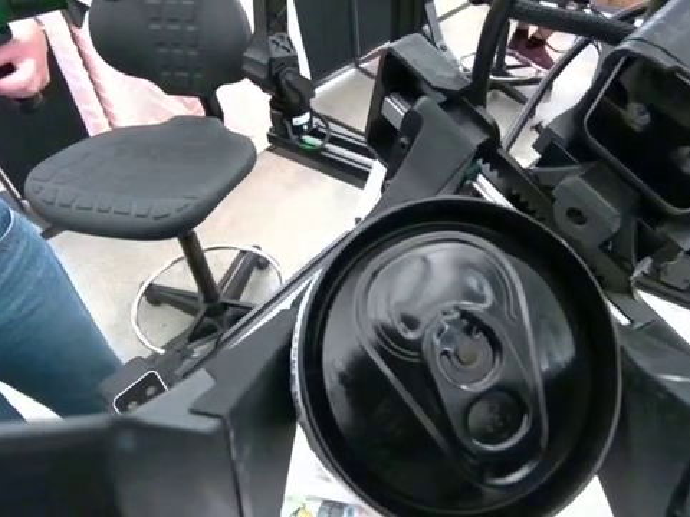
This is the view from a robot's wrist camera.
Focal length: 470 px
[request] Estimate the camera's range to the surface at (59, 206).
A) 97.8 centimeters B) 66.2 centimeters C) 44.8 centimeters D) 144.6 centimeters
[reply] A) 97.8 centimeters
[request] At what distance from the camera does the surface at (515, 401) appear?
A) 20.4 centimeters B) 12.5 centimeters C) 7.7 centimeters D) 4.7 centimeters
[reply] C) 7.7 centimeters
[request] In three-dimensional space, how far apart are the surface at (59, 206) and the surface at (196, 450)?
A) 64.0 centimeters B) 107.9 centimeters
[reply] B) 107.9 centimeters
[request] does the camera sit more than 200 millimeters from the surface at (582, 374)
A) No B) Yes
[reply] A) No
